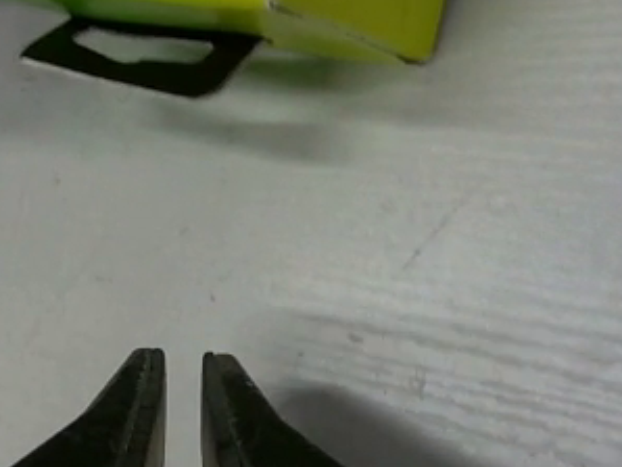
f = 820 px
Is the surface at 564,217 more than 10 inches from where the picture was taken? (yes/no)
no

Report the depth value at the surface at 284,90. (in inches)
About 7 inches from the camera.

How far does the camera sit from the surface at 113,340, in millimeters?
Somewhere near 189 millimeters.

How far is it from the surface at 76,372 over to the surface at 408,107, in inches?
They're about 4 inches apart.

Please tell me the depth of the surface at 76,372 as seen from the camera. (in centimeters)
19 centimeters or so.

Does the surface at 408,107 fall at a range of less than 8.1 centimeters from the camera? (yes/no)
no

